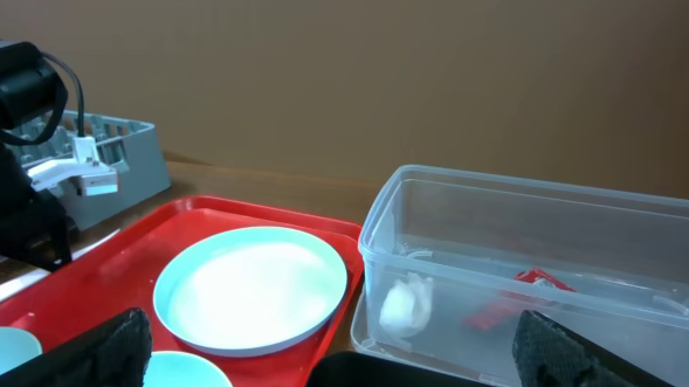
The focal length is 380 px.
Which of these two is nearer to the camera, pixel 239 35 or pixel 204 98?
pixel 239 35

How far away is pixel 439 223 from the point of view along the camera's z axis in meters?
0.433

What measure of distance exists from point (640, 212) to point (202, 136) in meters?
0.639

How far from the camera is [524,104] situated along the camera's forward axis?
0.530 m

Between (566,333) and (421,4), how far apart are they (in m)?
0.517

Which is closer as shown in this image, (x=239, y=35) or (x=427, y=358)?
(x=427, y=358)

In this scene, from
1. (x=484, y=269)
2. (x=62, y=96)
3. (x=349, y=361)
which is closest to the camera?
(x=349, y=361)

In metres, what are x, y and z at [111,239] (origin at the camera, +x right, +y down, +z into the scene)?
(-0.273, 0.054, 0.435)

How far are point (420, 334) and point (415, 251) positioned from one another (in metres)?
0.148

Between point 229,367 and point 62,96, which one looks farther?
point 62,96

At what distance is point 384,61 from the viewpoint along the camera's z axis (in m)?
0.551

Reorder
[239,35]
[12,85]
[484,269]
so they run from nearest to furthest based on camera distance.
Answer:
[12,85]
[484,269]
[239,35]

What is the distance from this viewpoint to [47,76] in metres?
0.317

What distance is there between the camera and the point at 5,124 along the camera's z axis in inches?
11.95

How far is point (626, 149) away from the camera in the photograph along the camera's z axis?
522 mm

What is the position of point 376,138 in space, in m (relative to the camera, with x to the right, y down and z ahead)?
(0.050, -0.087, 0.605)

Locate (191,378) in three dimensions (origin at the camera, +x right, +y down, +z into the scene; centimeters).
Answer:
(-10.1, 12.2, 24.6)

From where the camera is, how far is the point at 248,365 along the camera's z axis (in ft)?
0.989

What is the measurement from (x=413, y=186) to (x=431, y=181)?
0.75 inches

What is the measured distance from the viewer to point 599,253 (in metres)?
0.392

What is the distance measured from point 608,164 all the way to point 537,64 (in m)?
0.175

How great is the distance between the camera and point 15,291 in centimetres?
37.1

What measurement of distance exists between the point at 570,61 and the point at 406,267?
404 millimetres
